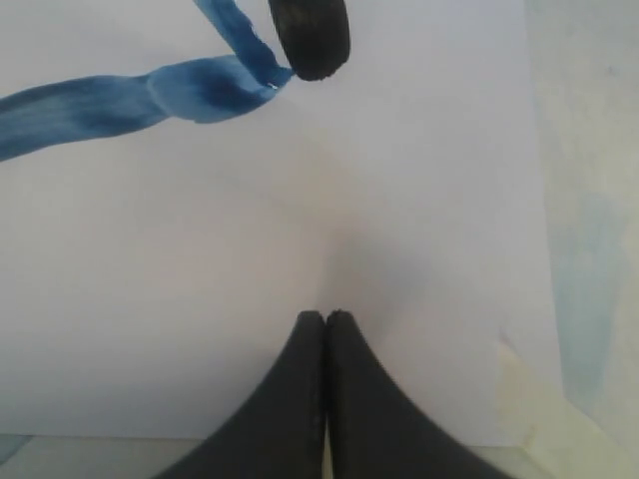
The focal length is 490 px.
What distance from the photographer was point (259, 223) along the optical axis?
13.9 centimetres

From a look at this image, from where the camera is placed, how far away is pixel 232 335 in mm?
127

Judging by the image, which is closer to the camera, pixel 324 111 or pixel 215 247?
pixel 215 247

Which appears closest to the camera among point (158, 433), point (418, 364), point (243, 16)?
point (158, 433)

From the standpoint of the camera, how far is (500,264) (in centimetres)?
15.3

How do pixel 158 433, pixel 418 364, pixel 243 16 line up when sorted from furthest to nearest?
pixel 243 16 → pixel 418 364 → pixel 158 433

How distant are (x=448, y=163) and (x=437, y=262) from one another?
0.113ft

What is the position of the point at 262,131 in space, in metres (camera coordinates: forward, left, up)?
(0.148, 0.017, 0.026)

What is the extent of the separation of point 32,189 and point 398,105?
0.362 ft

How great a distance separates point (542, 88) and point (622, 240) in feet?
0.199

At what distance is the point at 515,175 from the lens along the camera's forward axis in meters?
0.166

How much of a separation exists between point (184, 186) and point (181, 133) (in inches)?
0.64

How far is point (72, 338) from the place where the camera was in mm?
119

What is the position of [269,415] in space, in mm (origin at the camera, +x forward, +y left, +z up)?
(74, 7, -30)

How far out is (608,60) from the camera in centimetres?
19.5

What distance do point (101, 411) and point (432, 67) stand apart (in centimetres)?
14.4

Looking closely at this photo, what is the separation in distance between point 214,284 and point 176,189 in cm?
2.9

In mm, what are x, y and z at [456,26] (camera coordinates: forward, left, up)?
(181, -51, 70)

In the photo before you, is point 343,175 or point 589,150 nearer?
point 343,175

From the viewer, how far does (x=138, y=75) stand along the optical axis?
14.3 centimetres

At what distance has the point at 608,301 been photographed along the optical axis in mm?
159

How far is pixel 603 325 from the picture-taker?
0.155 meters
